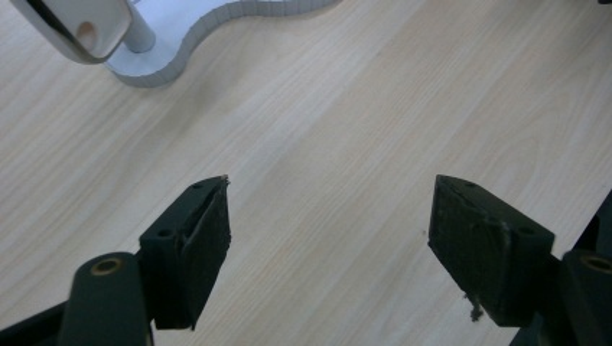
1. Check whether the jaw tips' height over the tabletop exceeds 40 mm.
Yes
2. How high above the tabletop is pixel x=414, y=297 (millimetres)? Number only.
0
